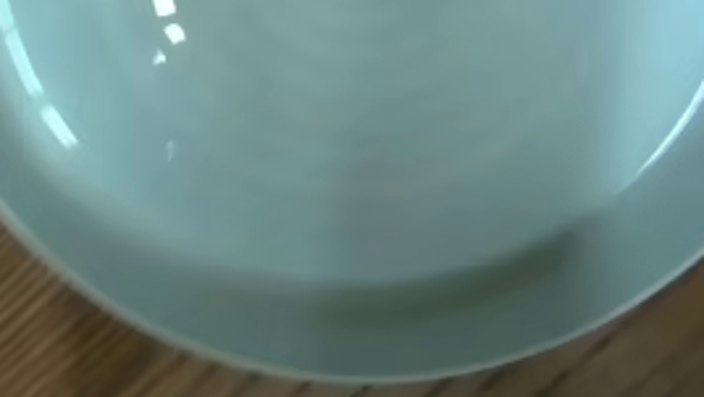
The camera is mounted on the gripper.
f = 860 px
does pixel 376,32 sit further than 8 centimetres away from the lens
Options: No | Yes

Yes

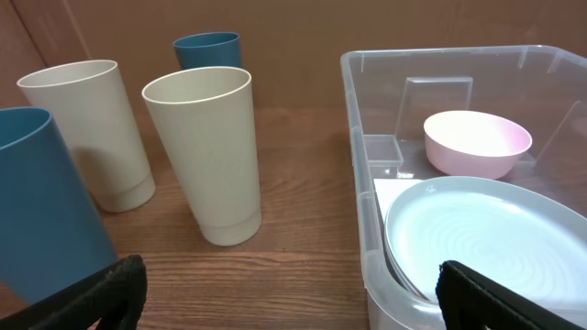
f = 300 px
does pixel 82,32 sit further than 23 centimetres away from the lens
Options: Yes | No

Yes

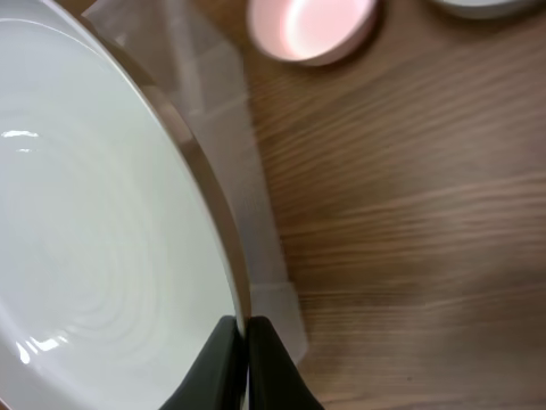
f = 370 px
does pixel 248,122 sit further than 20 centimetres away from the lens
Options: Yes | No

Yes

